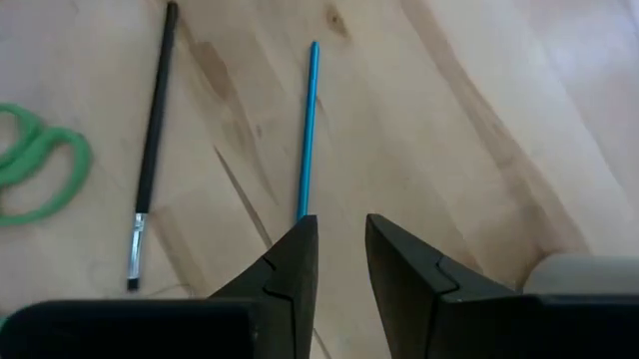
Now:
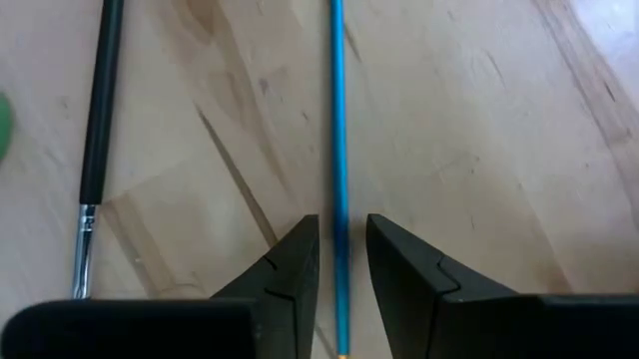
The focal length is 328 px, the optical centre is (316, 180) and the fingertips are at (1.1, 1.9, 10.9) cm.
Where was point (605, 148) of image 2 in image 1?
[496, 168]
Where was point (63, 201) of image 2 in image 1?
[122, 213]
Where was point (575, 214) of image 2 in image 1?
[478, 214]
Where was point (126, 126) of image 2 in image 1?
[166, 158]
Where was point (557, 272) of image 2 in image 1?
[468, 254]
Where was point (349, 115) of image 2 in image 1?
[316, 149]
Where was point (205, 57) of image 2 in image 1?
[219, 112]
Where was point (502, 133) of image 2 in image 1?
[424, 161]
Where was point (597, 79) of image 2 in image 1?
[488, 123]
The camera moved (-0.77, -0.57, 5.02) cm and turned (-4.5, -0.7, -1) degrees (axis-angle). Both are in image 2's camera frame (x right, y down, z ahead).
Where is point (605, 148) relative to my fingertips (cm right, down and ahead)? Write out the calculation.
Same point in image 1: (496, 168)
Lens distortion: small
Without the rotation = (496, 168) rotated by (4.5, 0.7, 1) degrees = (503, 145)
Disparity in x = 503 - 605 = -102 px
Pixels from centre = 503 - 316 = 187 px
Depth = (focal length · move right - pixels from centre · move ahead) / disparity = (328 · (-0.77) - 187 · 5.02) / (-102) = (-252.56 - 938.74) / (-102) = -1191.3 / (-102) = 11.7 cm
Right of the camera ≈ 10.5 cm
Down from the camera ≈ -1.2 cm
From the fingertips = (right, down, depth) - fingertips = (10.5, -1.2, 11.7) - (1.1, 1.9, 10.9) = (9.4, -3.1, 0.8) cm
Would closing now pinch that exact spot? no
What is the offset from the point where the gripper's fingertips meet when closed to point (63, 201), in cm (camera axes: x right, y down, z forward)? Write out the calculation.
Same point in image 1: (122, 213)
Lens distortion: small
Without the rotation = (122, 213) rotated by (4.5, 0.7, 1) degrees = (128, 184)
Disparity in x = 128 - 63 = 65 px
Pixels from centre = 128 - 316 = -188 px
Depth = (focal length · move right - pixels from centre · move ahead) / disparity = (328 · (-0.77) - (-188) · 5.02) / 65 = (-252.56 - (-943.76)) / 65 = 691.2 / 65 = 10.6 cm
Right of the camera = (x - centre x) · depth / focal length = (63 - 316) · 10.6 / 328 = -8.2 cm
Down from the camera = (y - centre y) · depth / focal length = (201 - 180) · 10.6 / 328 = 0.7 cm
From the fingertips = (right, down, depth) - fingertips = (-8.2, 0.7, 10.6) - (1.1, 1.9, 10.9) = (-9.3, -1.2, -0.3) cm
Would closing now pinch that exact spot? no
